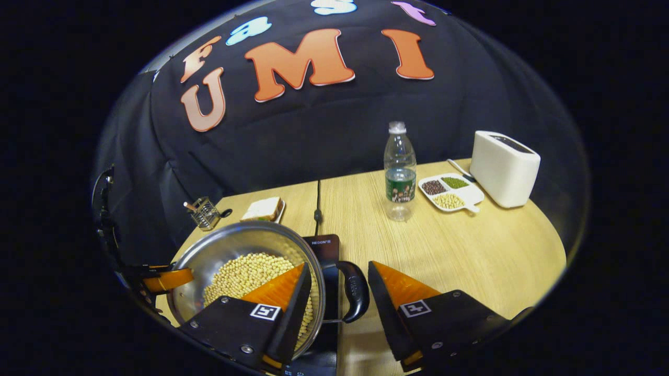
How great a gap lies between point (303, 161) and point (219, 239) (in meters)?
0.46

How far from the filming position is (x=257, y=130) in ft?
1.78

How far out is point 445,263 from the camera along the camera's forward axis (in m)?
0.21

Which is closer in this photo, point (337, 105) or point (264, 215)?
point (264, 215)

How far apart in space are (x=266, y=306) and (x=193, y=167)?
3.139 ft

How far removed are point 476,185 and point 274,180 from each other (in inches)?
29.60

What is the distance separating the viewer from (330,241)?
27.0 cm

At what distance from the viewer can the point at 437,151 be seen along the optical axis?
587mm

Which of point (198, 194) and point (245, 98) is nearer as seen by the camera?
point (245, 98)

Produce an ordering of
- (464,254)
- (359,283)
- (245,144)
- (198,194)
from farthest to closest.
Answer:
1. (198,194)
2. (245,144)
3. (464,254)
4. (359,283)

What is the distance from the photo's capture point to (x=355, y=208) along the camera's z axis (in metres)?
0.42

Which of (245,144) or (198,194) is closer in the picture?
(245,144)

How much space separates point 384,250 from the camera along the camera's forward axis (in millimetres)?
283

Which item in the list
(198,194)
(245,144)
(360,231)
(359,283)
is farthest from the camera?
(198,194)

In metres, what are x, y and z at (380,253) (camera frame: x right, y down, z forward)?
(0.085, 0.129, 0.278)

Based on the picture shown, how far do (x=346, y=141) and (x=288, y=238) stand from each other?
0.48 m

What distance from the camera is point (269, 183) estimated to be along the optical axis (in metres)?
0.70

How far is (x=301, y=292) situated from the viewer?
101mm

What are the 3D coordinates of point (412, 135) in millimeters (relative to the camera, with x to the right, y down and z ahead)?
(300, -245, 555)

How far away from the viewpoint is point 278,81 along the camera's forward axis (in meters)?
0.43

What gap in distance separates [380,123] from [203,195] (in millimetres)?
956

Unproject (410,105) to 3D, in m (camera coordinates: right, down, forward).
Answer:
(0.277, -0.357, 0.482)

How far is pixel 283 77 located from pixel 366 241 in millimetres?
609
